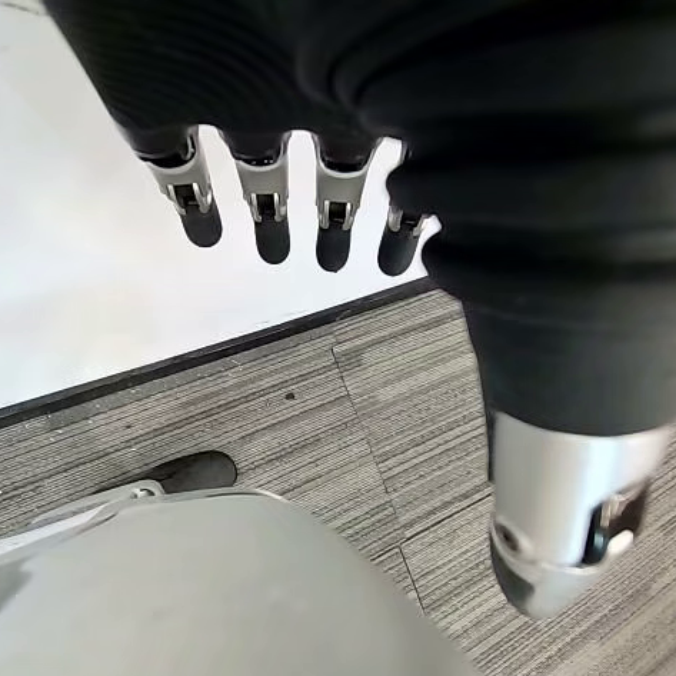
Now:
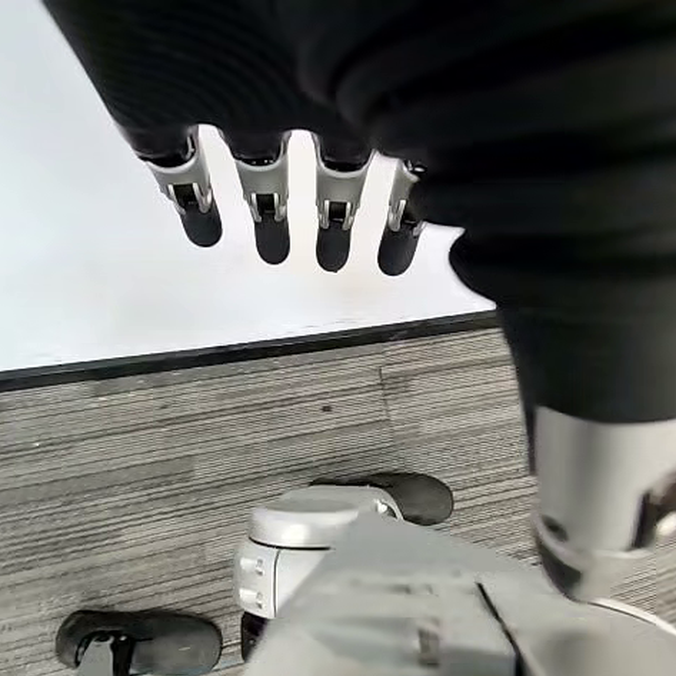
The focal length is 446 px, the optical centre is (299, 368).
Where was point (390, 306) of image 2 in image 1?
[336, 290]
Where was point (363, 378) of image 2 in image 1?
[318, 360]
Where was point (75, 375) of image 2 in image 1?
[27, 413]
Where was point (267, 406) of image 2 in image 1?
[233, 405]
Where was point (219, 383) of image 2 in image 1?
[180, 392]
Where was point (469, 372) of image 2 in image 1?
[411, 337]
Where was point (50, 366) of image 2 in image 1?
[2, 409]
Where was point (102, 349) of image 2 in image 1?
[53, 382]
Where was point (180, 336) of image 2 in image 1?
[135, 354]
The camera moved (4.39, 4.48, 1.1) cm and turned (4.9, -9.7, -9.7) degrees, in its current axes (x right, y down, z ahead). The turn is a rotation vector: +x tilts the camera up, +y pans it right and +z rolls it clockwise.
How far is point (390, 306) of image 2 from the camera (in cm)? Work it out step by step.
Same point in image 1: (336, 290)
Lens distortion: small
Corrected for the turn = (336, 290) rotated by (-4.9, 9.7, 9.7) degrees = (423, 341)
Parallax in y = 341 - 306 = 35 px
Pixels from centre = 341 - 368 = -27 px
Depth = (focal length * move down - pixels from centre * move ahead) / parallax = (446 * 4.48 - (-27) * 1.1) / 35 = (1998.08 - (-29.7)) / 35 = 2027.78 / 35 = 57.9 cm
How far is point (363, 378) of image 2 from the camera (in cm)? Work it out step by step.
Same point in image 1: (318, 360)
Lens distortion: small
Corrected for the turn = (318, 360) rotated by (-4.9, 9.7, 9.7) degrees = (393, 408)
Parallax in x = 393 - 363 = 30 px
Pixels from centre = 393 - 299 = 94 px
Depth = (focal length * move right - pixels from centre * move ahead) / parallax = (446 * 4.39 - 94 * 1.1) / 30 = (1957.94 - 103.4) / 30 = 1854.54 / 30 = 61.8 cm
